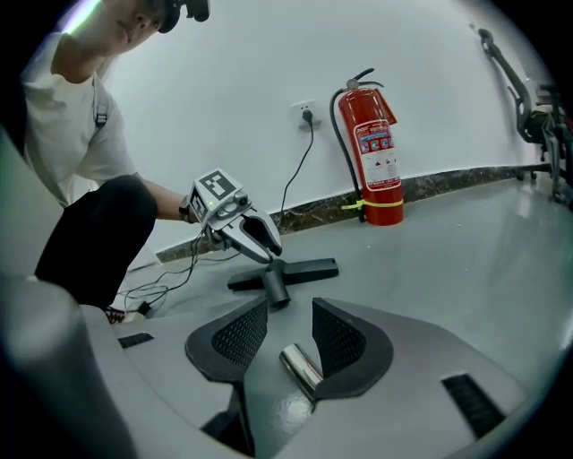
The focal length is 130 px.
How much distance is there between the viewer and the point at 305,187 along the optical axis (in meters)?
0.504

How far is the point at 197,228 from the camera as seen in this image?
2.071 feet

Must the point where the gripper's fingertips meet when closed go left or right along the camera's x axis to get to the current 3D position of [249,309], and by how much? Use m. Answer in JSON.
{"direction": "left", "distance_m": 0.019}

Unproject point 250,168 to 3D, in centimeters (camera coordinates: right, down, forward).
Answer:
(-14.9, -25.0, 49.7)

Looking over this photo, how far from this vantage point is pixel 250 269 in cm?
40.3

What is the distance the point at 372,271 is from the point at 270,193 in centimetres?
43.9

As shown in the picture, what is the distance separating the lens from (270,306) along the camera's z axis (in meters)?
0.252

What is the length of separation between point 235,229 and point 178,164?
61.3 cm

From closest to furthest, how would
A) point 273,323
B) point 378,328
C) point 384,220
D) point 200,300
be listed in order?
1. point 378,328
2. point 273,323
3. point 200,300
4. point 384,220

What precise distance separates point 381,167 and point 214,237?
0.453 m

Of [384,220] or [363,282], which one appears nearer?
[363,282]

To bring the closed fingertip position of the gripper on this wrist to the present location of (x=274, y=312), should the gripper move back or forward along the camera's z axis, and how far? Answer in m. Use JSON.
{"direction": "forward", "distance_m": 0.129}

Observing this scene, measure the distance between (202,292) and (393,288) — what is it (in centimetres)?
48.1

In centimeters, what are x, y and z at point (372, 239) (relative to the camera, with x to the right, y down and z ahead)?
(23.9, 2.3, 34.6)

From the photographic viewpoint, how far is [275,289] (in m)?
0.233

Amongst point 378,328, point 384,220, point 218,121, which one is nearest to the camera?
point 378,328

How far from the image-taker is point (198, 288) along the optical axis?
0.377m

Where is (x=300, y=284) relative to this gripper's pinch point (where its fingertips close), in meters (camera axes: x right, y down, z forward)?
(0.035, 0.063, 0.178)

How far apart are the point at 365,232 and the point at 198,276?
24.19 inches

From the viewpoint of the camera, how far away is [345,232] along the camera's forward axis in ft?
1.426

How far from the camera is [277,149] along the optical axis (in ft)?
1.500

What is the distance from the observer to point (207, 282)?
1.294 ft

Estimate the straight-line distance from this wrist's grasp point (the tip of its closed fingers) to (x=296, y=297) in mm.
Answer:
171

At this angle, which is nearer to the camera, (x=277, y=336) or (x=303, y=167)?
(x=277, y=336)

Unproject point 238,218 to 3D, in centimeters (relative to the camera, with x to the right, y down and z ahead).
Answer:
(-9.4, -2.6, 24.9)

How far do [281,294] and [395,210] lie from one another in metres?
0.411

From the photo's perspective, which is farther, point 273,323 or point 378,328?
point 273,323
